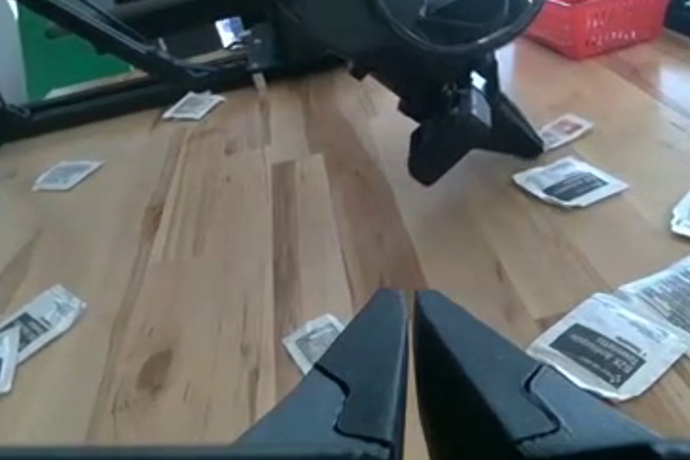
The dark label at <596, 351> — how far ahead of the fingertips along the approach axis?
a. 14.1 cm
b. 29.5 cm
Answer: a.
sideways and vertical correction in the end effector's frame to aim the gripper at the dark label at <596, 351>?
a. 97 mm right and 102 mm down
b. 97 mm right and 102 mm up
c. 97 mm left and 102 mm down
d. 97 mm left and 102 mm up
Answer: a.
